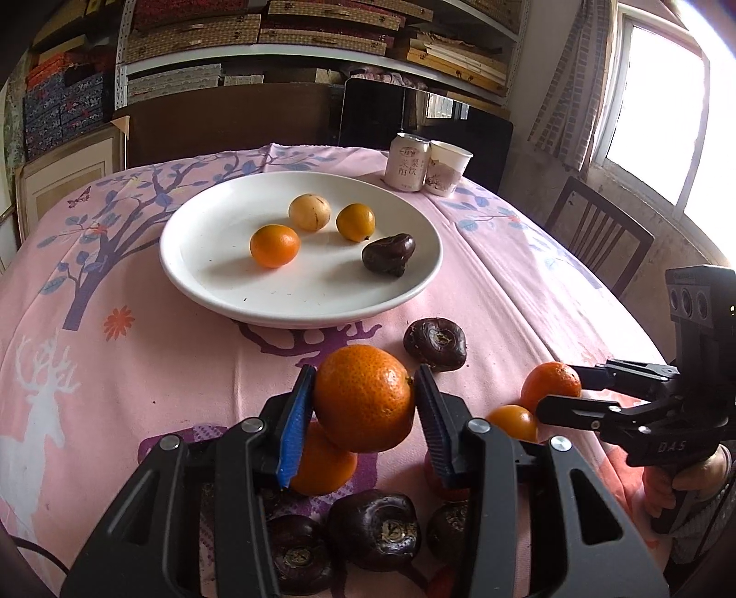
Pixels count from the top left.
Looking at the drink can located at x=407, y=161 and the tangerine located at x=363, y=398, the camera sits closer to the tangerine.
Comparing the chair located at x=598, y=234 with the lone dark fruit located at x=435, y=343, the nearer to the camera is the lone dark fruit.
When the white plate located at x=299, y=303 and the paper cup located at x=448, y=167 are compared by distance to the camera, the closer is the white plate.
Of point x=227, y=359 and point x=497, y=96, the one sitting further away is point x=497, y=96.
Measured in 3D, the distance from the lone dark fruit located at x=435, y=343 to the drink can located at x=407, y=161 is 32.1 centimeters.
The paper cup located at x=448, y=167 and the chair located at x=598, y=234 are 63.5 centimeters apart.
